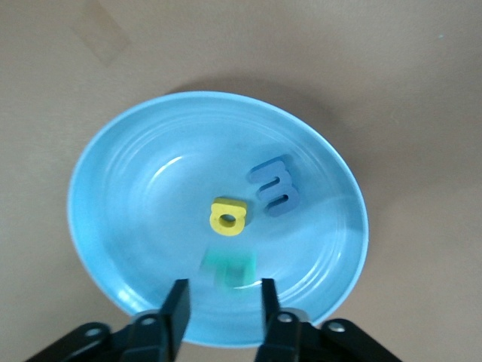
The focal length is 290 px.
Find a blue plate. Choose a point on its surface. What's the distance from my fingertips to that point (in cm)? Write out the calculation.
Where the fingertips would meet: at (225, 294), depth ≈ 16.4 cm
Blue plate: at (149, 176), depth ≈ 19.9 cm
Forward = object depth - fingertip depth = 19.9 - 16.4 = 3.5 cm
Right of the fingertips ≈ -5.4 cm
Down from the fingertips ≈ -6.7 cm
Straight-line distance = √(forward² + right² + down²) = √(3.5² + (-5.4)² + (-6.7)²) = 9.3 cm
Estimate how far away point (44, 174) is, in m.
0.211
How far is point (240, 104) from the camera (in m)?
0.159
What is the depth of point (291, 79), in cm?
16.9
